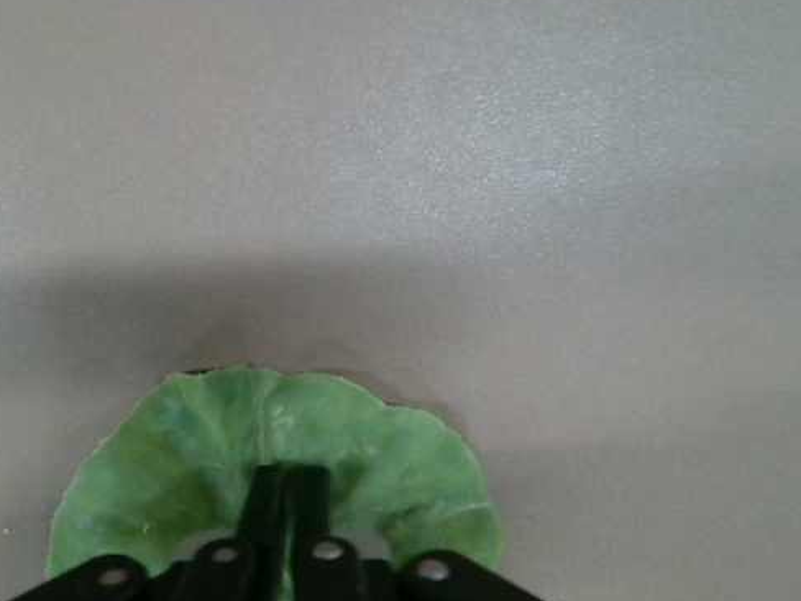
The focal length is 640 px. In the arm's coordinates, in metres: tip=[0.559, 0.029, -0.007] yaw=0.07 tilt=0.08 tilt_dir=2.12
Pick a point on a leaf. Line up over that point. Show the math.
Leaf: pixel (271, 422)
Where the gripper would land: (293, 493)
Gap right in the image ≈ -0.003 m
Gap up in the image ≈ 0.023 m
Image right, in the arm's axes = (cos(yaw), sin(yaw)) = (cos(0.07), sin(0.07)) = (0.998, 0.070)
Image up, in the arm's axes = (-sin(yaw), cos(yaw)) = (-0.070, 0.998)
Move = gap right · image right + gap up · image up = -0.003 · (0.998, 0.070) + 0.023 · (-0.070, 0.998) = (-0.005, 0.023) m
Target = tip + move = (0.559, 0.029) + (-0.005, 0.023) = (0.554, 0.052) m
Distance to move = √((-0.005)² + 0.023²) = 0.024 m
Lined up to begin with (within 0.02 m)? 0.024 ≥ 0.02, so no
